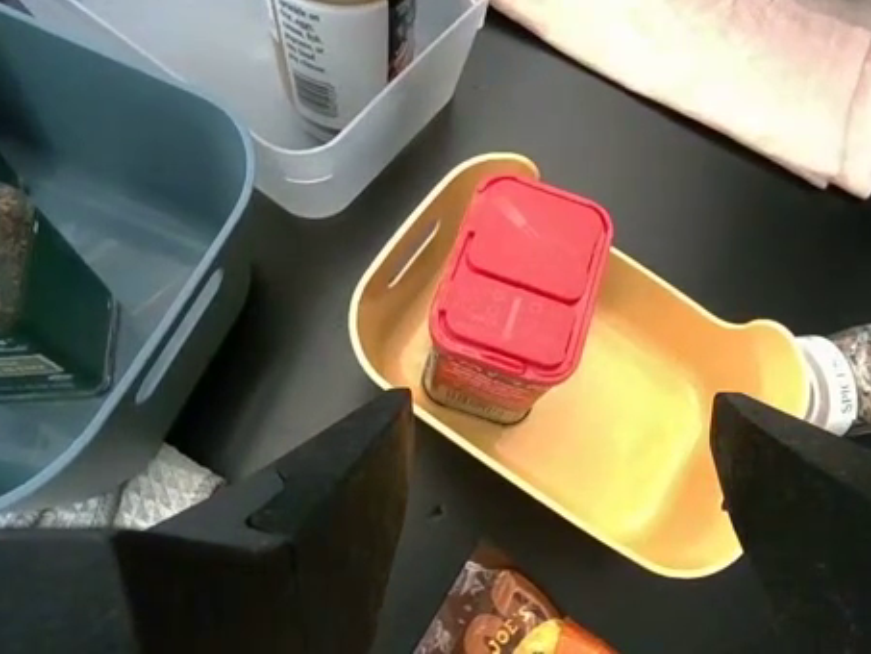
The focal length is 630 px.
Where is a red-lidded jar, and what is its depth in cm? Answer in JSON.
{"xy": [514, 301], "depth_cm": 19.1}
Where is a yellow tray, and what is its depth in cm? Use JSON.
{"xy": [608, 454], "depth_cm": 26.2}
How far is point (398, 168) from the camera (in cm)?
29.6
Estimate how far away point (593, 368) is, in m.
0.274
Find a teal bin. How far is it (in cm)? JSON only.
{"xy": [129, 154], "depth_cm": 24.2}
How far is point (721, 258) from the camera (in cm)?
30.8
